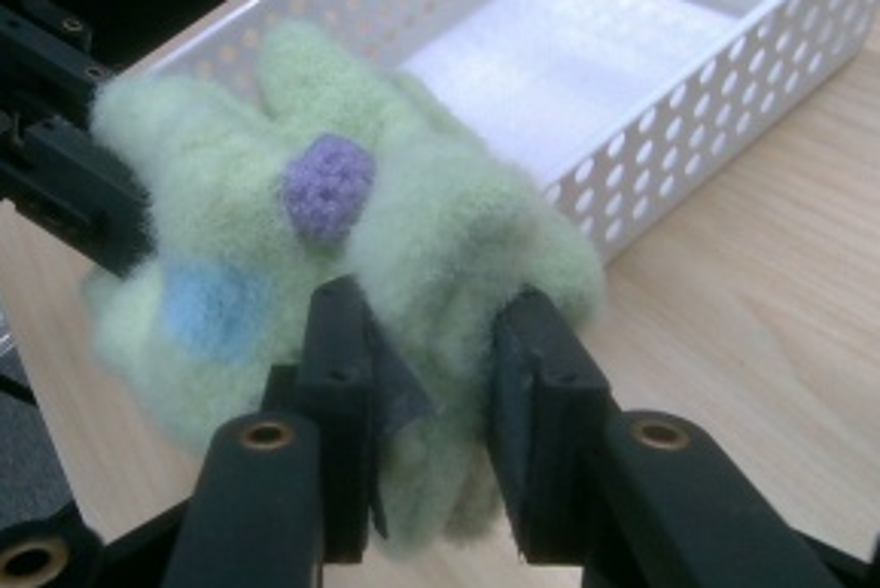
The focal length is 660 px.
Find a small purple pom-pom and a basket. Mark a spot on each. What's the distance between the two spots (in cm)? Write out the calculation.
Small purple pom-pom: pixel (327, 178), depth ≈ 9.9 cm
Basket: pixel (619, 41), depth ≈ 35.0 cm
Offset in the image plane ≈ 18.3 cm
Depth offset = 35.0 − 9.9 = 25.1 cm
Straight-line distance = √(offset in the image plane² + depth offset²) = √(18.3² + 25.1²) = 31.1 cm
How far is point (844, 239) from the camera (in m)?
0.252
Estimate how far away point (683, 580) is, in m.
0.053
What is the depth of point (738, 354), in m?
0.240
